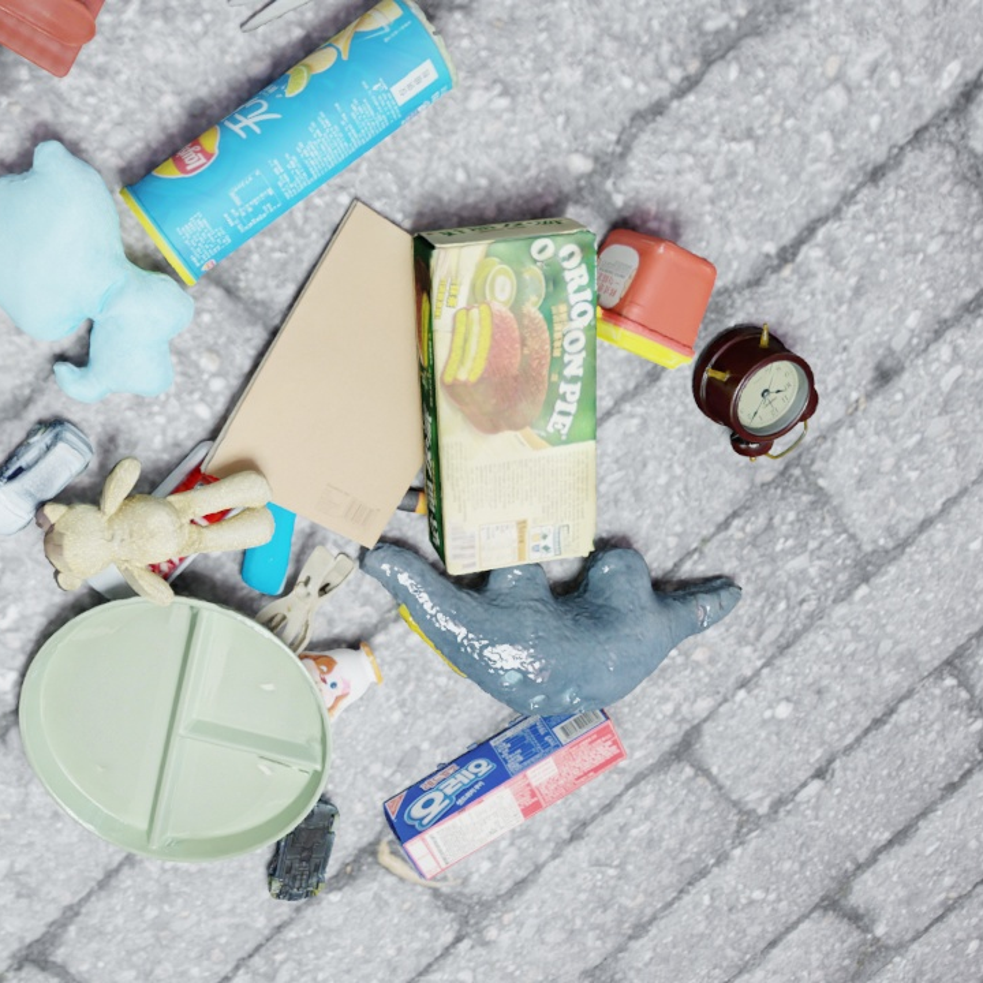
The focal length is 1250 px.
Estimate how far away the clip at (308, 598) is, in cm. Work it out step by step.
Edge pixels: (345, 553), (276, 636)
Physical size ≈ 8.0 cm
Size in pixels = sqrt((345 - 276)^2 + (636 - 553)^2) = 108 px
Distance from the camera = focal length * physical size / size in pixels = 1250 * 8.0 / 108 = 92.6 cm
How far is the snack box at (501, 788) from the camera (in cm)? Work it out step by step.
Edge pixels: (382, 865), (606, 711)
Physical size ≈ 23.3 cm
Size in pixels = sqrt((606 - 382)^2 + (865 - 711)^2) = 272 px
Distance from the camera = focal length * physical size / size in pixels = 1250 * 23.3 / 272 = 107.1 cm
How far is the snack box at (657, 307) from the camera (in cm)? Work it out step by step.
Edge pixels: (664, 239), (631, 353)
Physical size ≈ 8.5 cm
Size in pixels = sqrt((664 - 631)^2 + (353 - 239)^2) = 119 px
Distance from the camera = focal length * physical size / size in pixels = 1250 * 8.5 / 119 = 89.3 cm
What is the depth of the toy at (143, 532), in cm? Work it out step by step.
Edge pixels: (41, 513), (272, 533)
Physical size ≈ 15.6 cm
Size in pixels = sqrt((272 - 41)^2 + (533 - 513)^2) = 232 px
Distance from the camera = focal length * physical size / size in pixels = 1250 * 15.6 / 232 = 84.1 cm
